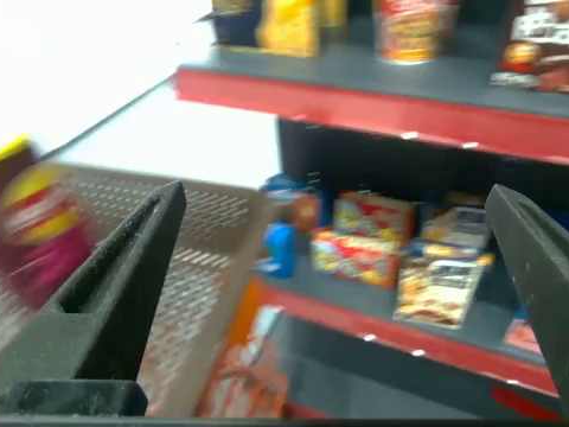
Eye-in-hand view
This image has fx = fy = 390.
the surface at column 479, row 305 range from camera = 63.7 cm.
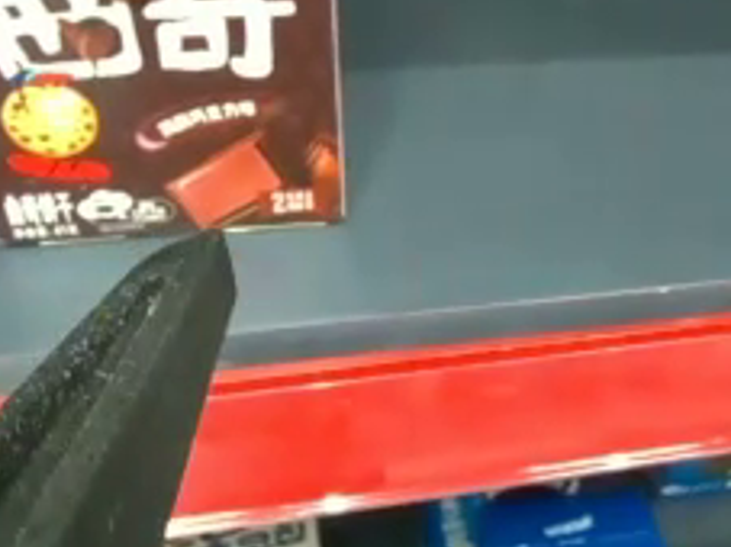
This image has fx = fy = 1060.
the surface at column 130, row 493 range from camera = 10.1 cm.
